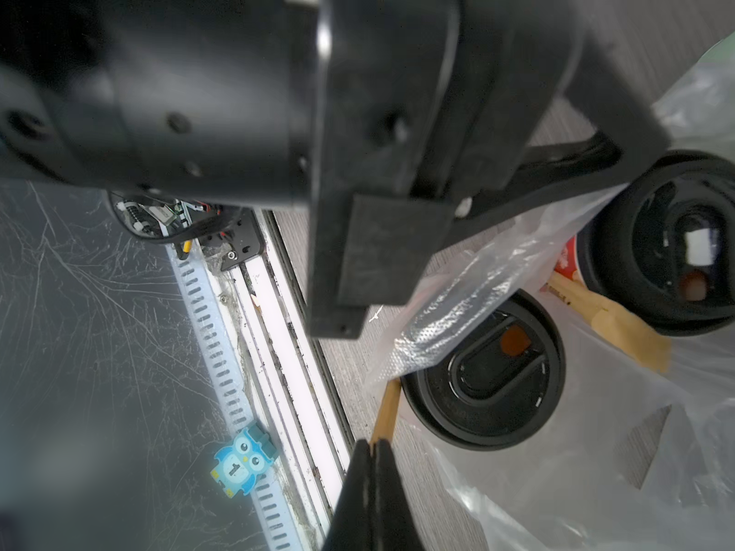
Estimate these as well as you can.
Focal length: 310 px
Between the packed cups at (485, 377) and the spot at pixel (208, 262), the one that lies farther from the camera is the spot at pixel (208, 262).
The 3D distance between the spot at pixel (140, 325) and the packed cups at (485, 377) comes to 40.7 centimetres.
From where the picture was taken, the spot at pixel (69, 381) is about 39.8 centimetres away.
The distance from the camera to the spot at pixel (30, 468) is 40.6 centimetres.
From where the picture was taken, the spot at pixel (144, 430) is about 38.1 centimetres away.
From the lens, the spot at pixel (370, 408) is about 34.4 centimetres away.
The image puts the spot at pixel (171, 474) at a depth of 37.5 centimetres.
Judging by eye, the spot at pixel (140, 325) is 38.4 centimetres from the camera.
